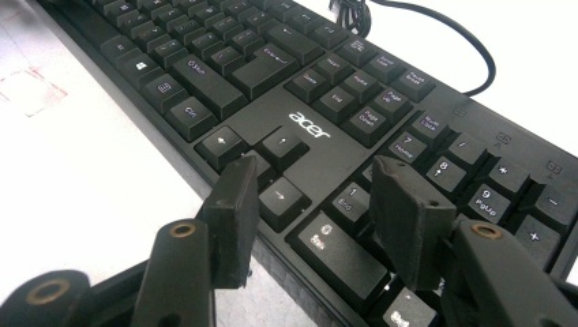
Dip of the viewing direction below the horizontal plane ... 56°
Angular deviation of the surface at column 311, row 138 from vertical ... 89°
